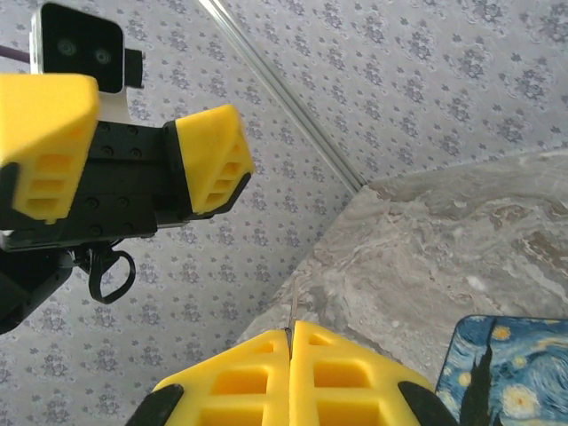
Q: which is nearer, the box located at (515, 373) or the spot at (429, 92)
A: the box located at (515, 373)
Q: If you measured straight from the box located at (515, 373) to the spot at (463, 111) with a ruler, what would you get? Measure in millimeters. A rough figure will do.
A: 477 millimeters
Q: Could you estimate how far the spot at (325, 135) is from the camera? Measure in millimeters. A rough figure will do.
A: 904 millimeters
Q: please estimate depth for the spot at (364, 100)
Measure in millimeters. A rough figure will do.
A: 734 millimeters
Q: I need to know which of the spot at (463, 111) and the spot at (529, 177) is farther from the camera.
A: the spot at (463, 111)
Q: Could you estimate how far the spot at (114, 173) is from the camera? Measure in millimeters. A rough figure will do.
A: 196 millimeters
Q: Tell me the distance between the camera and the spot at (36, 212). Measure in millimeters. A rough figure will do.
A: 141 millimeters
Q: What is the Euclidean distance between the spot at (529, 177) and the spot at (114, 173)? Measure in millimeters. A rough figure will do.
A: 548 millimeters
